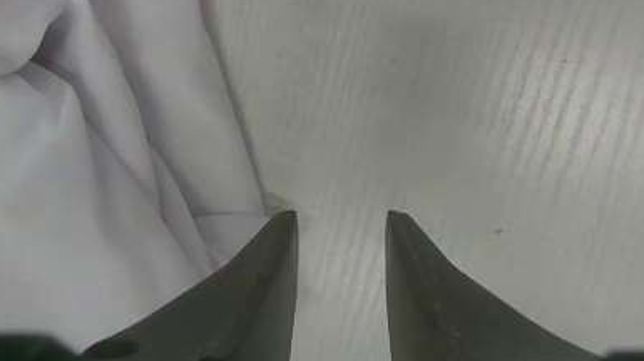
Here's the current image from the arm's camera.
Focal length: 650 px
how much further forward from fingertips to the white garment at (29, 161) Answer: ~5.4 cm.
My fingers vs the white garment at (29, 161): how far apart, left to right? Answer: 10.5 cm to the left.
